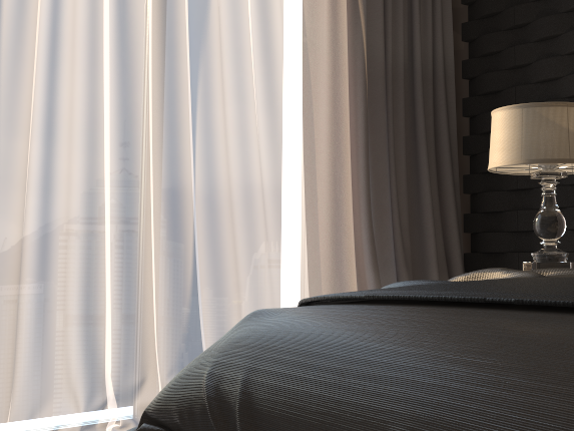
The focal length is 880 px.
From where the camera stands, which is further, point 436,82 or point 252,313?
point 436,82

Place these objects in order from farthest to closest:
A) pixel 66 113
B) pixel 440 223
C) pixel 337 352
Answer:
1. pixel 440 223
2. pixel 66 113
3. pixel 337 352

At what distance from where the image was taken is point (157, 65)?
3.61 meters

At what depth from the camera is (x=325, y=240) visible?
159 inches

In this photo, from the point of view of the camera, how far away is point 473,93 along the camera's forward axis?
4441mm

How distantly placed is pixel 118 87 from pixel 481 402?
2616 mm

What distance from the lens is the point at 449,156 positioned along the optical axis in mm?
4437

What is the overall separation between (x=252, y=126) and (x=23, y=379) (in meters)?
1.33

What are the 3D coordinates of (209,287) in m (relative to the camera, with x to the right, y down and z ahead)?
(-0.31, 0.29, 3.72)

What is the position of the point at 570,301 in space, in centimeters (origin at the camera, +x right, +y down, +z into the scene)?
(43, 13, 130)

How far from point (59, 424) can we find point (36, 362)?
241mm

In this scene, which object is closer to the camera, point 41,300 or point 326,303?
point 326,303

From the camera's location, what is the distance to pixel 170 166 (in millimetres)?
3589

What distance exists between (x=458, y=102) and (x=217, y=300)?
177 cm

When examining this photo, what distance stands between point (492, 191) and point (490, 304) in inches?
110

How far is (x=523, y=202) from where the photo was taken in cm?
411

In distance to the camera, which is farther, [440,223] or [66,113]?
[440,223]

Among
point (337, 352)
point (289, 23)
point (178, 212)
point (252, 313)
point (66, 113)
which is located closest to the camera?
point (337, 352)

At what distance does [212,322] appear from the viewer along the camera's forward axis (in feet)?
12.2

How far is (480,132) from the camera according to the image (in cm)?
435

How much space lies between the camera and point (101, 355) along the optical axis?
3.33 m

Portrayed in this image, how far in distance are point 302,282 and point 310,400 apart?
2.51 metres

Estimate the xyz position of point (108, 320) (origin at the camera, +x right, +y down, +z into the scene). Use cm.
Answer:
(-64, 38, 334)
